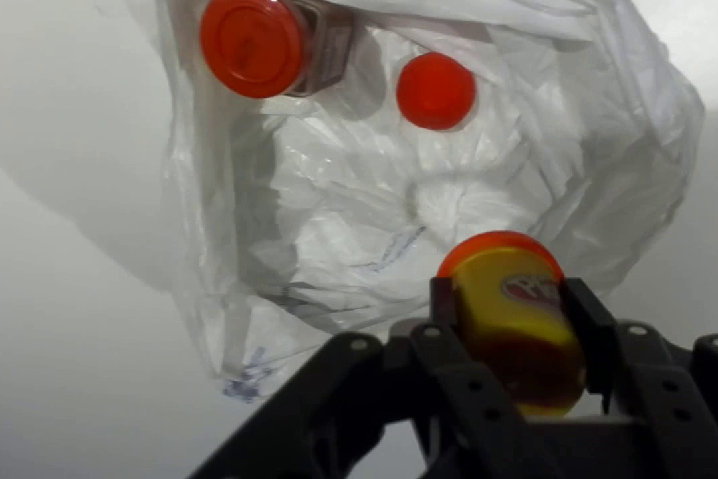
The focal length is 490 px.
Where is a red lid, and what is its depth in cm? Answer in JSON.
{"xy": [435, 88], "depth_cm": 26.3}
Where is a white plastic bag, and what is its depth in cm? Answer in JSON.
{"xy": [326, 198], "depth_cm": 33.5}
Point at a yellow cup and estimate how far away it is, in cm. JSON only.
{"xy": [504, 270], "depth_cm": 16.1}
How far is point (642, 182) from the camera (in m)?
0.280
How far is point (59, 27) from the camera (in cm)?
30.9
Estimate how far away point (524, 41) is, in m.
0.248
